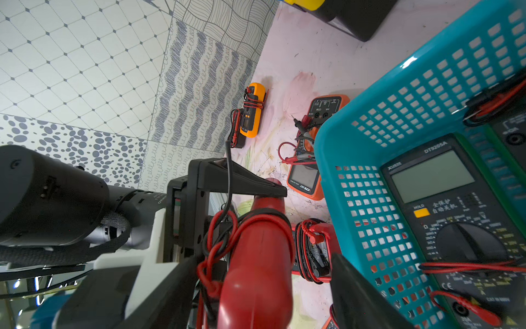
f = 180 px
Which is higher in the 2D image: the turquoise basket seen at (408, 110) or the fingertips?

the turquoise basket seen at (408, 110)

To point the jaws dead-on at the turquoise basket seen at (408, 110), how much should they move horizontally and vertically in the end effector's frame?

16.3 cm to the right; 4.3 cm up

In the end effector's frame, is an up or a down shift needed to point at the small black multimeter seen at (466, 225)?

down

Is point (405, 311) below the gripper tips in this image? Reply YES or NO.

YES

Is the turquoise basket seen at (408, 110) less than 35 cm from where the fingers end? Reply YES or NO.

YES

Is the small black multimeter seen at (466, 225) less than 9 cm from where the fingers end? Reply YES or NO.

NO

